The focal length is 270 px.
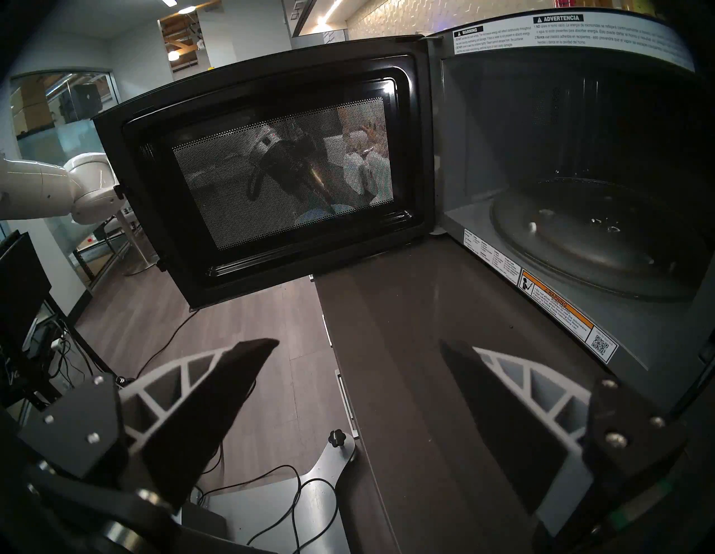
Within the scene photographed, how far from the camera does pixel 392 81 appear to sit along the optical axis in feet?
1.069

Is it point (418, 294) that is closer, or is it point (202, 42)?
point (418, 294)

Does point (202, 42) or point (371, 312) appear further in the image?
point (202, 42)

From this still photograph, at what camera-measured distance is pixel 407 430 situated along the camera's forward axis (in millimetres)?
226

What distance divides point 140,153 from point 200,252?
0.490ft

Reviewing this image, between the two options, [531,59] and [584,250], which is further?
[531,59]

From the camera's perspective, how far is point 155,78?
10.781 feet

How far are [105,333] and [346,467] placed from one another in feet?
7.024

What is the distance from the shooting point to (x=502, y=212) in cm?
39.8

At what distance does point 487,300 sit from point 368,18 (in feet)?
5.058

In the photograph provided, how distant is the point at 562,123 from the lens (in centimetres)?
42.4

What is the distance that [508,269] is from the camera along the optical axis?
333 mm

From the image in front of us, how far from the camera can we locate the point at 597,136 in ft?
1.375

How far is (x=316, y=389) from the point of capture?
121.0 cm

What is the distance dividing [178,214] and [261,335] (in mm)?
1338

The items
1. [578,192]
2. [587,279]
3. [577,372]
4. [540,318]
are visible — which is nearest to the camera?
[577,372]

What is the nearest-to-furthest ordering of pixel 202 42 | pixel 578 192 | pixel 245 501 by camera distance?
pixel 578 192, pixel 245 501, pixel 202 42

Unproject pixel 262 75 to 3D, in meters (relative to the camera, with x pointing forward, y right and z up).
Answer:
(0.281, -0.104, 0.219)

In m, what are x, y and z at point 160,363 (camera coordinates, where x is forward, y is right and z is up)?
(1.477, -1.158, -0.561)

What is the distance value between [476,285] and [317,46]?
1.160 feet

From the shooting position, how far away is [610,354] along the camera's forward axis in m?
0.210

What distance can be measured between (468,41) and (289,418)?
50.95 inches

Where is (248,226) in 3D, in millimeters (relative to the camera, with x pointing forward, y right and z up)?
(380, -151, 63)
